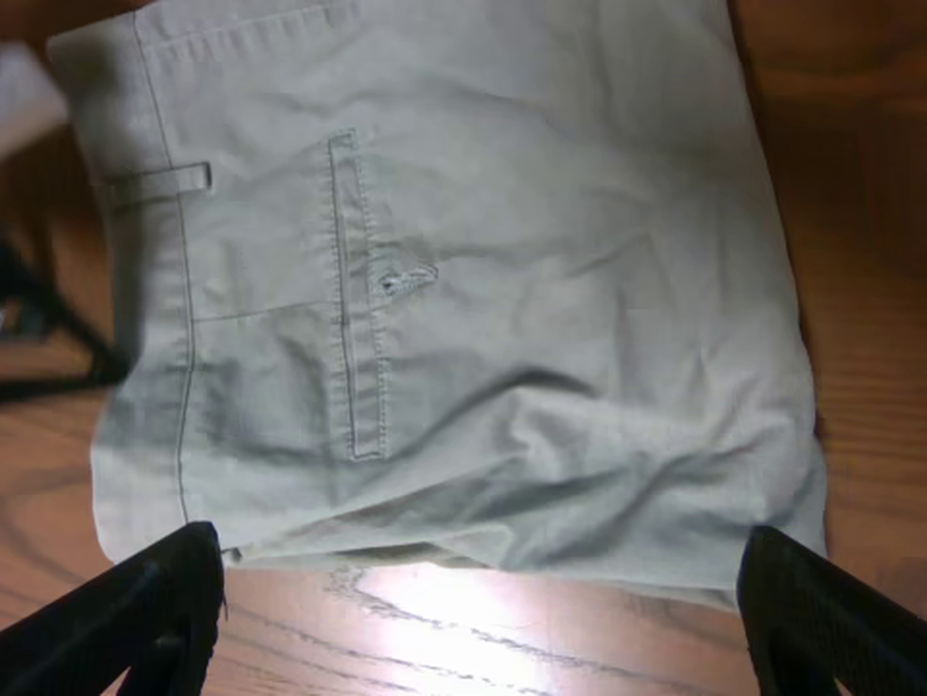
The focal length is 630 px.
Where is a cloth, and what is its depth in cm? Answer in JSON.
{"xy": [456, 302], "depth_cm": 26.7}
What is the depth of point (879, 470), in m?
0.254
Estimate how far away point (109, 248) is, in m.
0.298
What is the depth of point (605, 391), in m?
0.255
